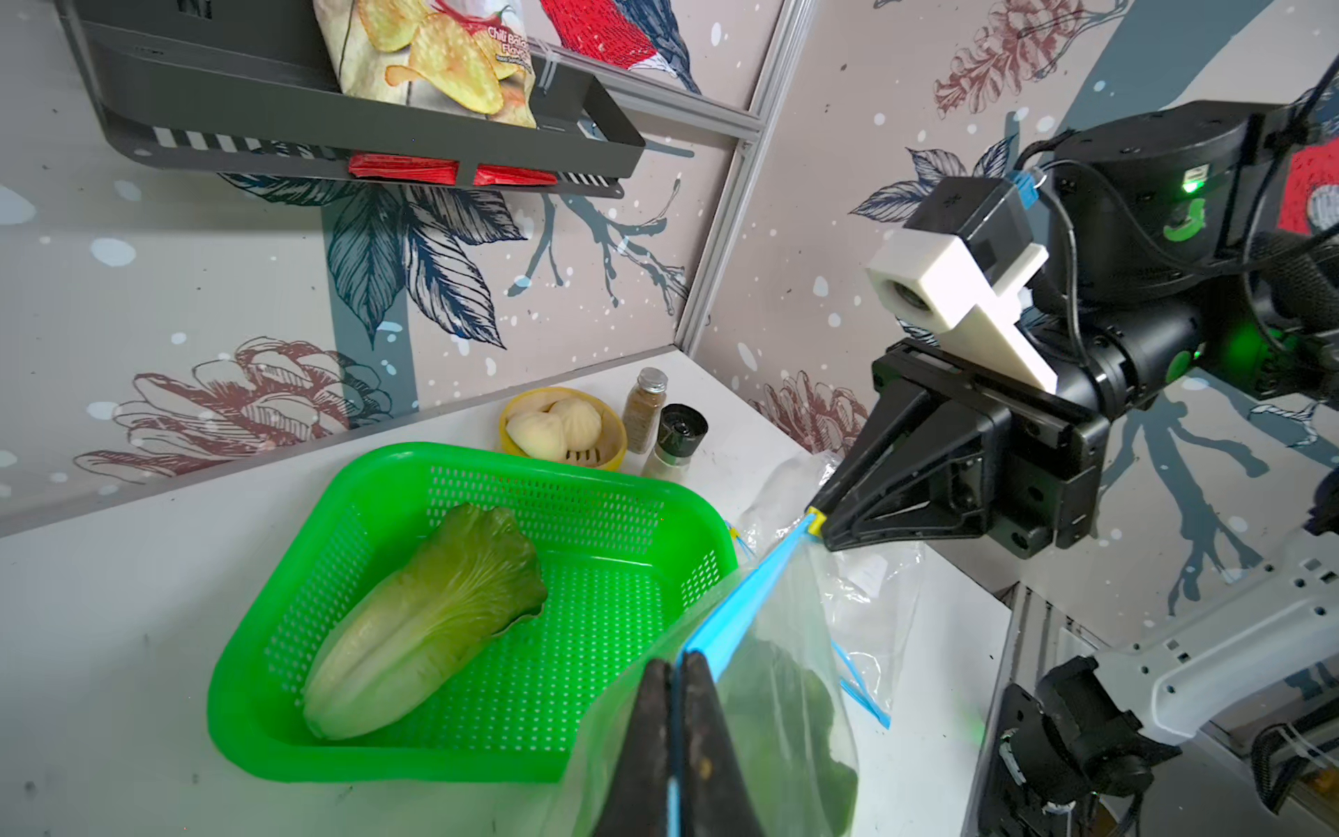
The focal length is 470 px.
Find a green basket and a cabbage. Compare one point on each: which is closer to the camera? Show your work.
Green basket: at (630, 538), depth: about 53.9 cm
Cabbage: at (467, 585), depth: about 36.7 cm
Depths: 36.7 < 53.9
Closer: cabbage
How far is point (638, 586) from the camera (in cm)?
53.2
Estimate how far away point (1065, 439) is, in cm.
18.5
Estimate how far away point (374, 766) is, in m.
0.273
